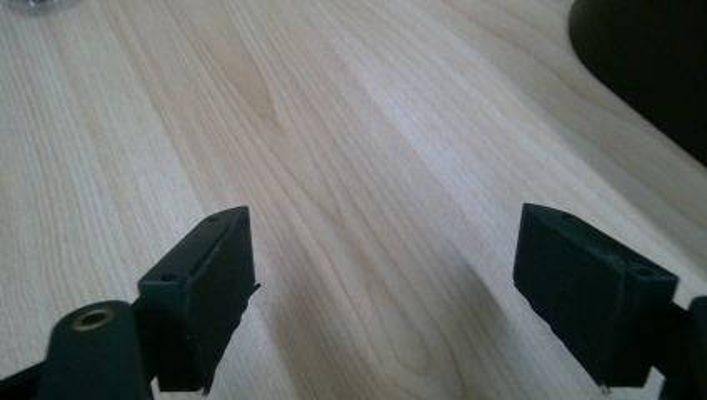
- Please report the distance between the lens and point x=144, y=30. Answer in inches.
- That's 6.7 inches.
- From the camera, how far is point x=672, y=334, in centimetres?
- About 6.1 centimetres.
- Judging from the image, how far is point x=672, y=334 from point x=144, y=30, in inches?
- It's about 8.4 inches.
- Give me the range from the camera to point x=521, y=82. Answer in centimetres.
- 14.6 centimetres.
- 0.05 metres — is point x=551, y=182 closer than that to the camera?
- No.
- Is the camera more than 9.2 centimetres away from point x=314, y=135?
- Yes.
